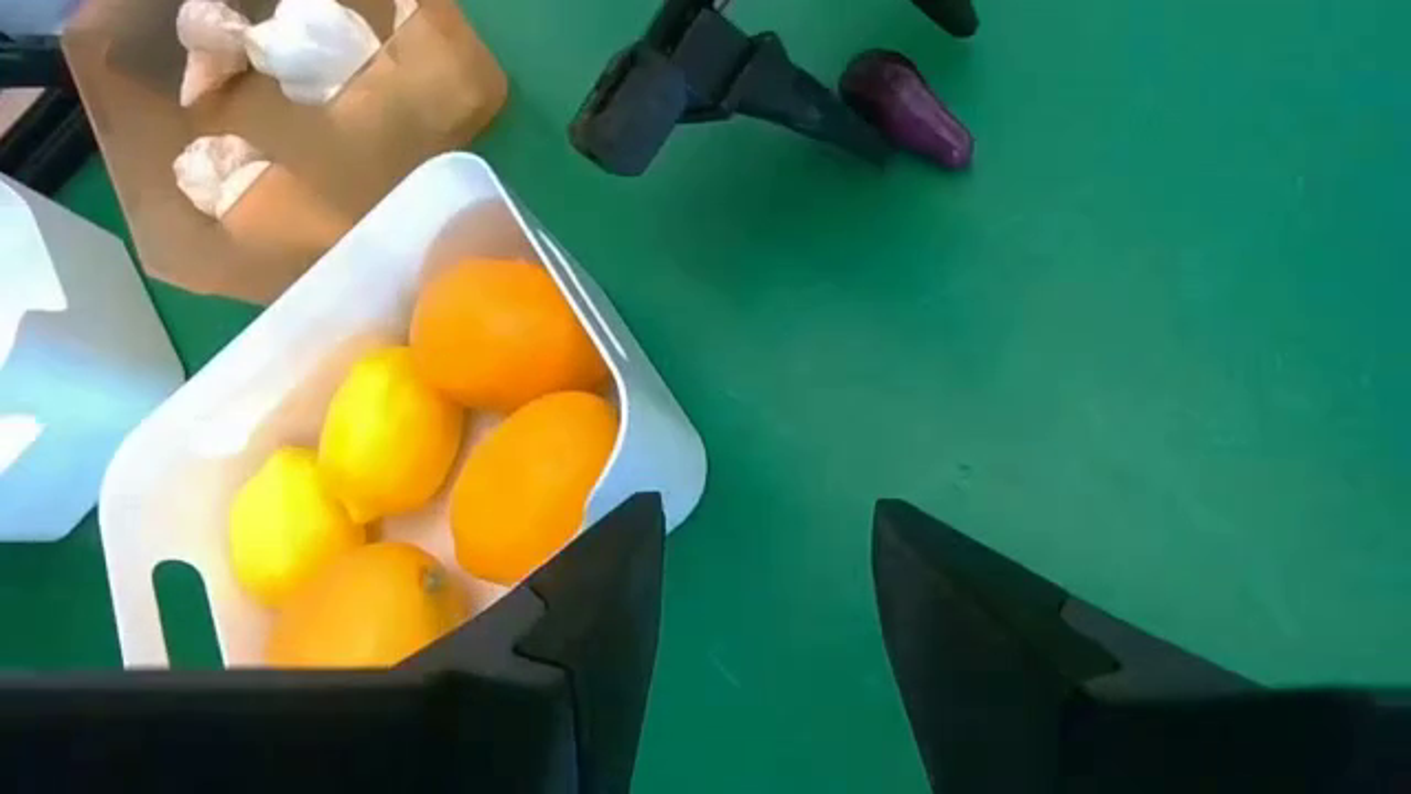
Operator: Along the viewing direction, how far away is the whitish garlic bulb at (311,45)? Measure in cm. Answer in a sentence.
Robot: The whitish garlic bulb at (311,45) lies at roughly 35.3 cm from the camera.
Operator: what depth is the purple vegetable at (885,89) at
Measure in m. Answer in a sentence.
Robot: The z-distance from the camera to the purple vegetable at (885,89) is 0.253 m.
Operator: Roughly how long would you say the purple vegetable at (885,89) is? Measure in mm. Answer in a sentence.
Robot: End to end, the purple vegetable at (885,89) spans about 57 mm.
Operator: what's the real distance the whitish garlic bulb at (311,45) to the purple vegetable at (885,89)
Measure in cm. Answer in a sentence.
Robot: Going straight from the whitish garlic bulb at (311,45) to the purple vegetable at (885,89) covers 28.7 cm.
